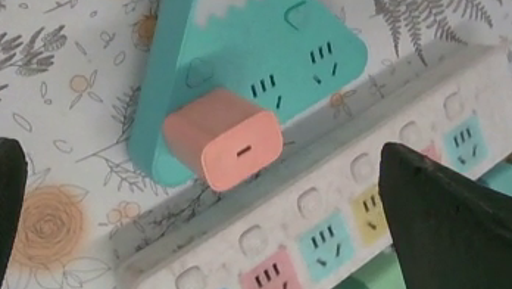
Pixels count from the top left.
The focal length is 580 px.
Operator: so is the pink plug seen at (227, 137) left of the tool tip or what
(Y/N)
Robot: N
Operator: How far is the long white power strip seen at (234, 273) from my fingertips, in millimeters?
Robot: 193 millimeters
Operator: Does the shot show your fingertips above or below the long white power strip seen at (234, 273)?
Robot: above
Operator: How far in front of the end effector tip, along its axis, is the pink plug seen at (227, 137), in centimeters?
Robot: 6 centimeters
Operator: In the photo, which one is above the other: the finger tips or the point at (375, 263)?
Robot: the finger tips
